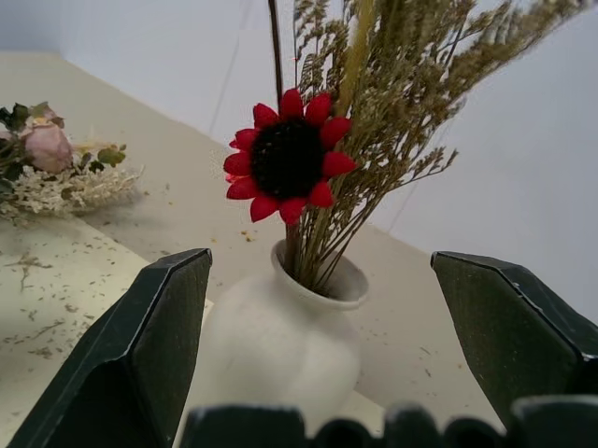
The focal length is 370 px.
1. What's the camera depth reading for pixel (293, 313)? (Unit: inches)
~5.9 inches
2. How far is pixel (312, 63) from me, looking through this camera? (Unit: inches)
~5.1 inches
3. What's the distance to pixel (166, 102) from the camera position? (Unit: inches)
~28.3 inches
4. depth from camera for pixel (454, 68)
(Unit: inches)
~4.2 inches
